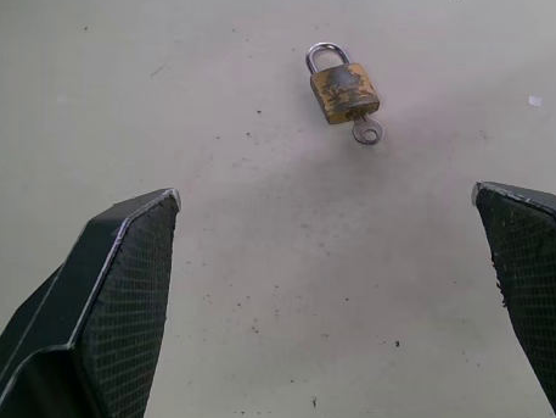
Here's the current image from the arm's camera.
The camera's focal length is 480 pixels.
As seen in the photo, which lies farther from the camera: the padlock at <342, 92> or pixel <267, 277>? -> the padlock at <342, 92>
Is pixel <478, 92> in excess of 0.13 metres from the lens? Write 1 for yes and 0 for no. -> 1
